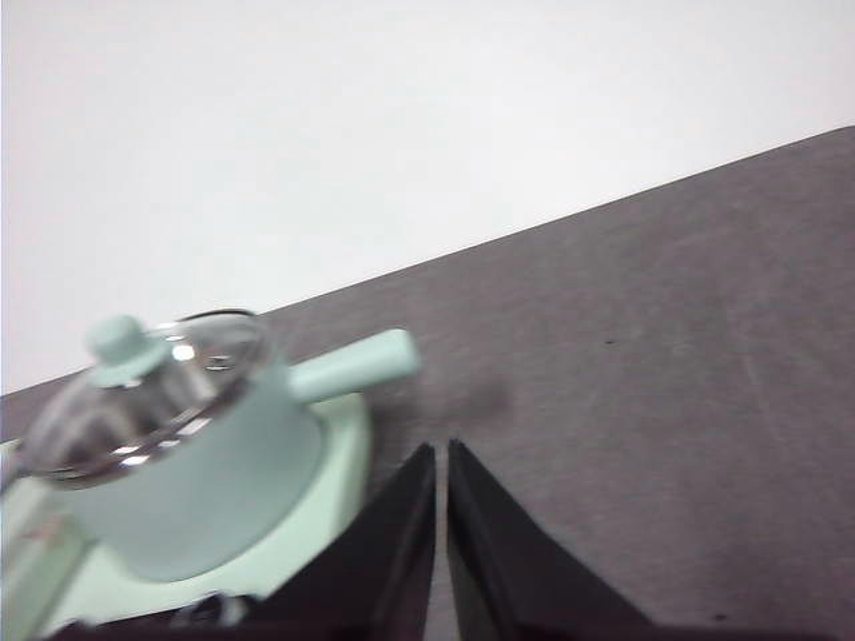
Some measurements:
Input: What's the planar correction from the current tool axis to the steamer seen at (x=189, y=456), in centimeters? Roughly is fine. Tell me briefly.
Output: Move 13 centimeters to the left and 11 centimeters down.
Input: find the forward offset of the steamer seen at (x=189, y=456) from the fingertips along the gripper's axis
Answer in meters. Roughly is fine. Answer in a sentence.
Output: Measured along the approach axis, the fingertips are short of the steamer seen at (x=189, y=456) by 0.17 meters.
